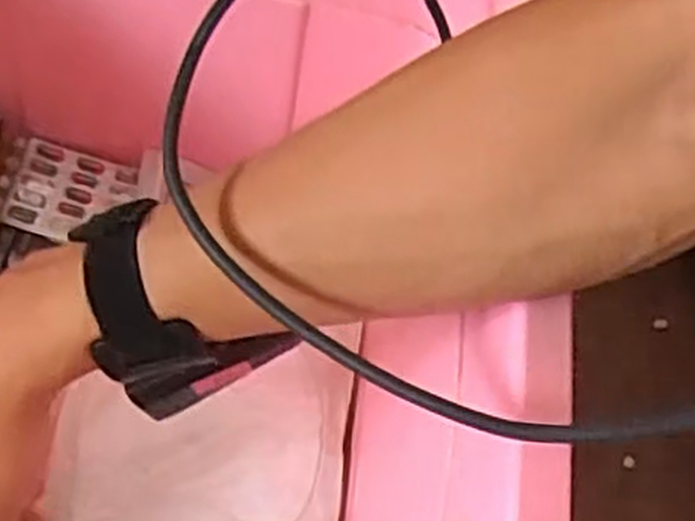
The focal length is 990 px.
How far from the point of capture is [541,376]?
292 millimetres

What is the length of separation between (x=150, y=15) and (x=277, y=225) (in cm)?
23.0

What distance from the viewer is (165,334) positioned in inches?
12.73

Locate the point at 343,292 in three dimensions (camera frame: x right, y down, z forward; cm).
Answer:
(-0.1, 1.0, 30.1)

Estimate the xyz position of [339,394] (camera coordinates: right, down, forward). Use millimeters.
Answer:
(-4, 67, 496)

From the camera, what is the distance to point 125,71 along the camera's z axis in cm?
51.8

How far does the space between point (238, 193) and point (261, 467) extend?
208mm

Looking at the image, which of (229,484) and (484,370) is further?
(229,484)

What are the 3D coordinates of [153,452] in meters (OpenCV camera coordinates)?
(-0.092, 0.091, 0.467)

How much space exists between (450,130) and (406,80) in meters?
0.03

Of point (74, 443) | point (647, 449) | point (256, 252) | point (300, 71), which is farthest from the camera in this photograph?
point (647, 449)

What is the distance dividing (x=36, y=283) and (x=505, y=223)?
161 mm

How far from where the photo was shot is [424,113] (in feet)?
0.91

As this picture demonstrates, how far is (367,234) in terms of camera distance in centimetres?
28.8

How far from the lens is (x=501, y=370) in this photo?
30.7 centimetres

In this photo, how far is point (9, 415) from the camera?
0.34 metres

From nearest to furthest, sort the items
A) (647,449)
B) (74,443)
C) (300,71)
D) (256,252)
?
1. (256,252)
2. (74,443)
3. (300,71)
4. (647,449)

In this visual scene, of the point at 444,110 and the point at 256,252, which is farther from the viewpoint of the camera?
the point at 256,252

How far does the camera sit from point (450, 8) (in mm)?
451

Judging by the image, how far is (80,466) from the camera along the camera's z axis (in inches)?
17.99

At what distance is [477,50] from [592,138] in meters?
0.04

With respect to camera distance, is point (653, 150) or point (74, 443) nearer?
point (653, 150)

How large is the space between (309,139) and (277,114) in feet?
0.79
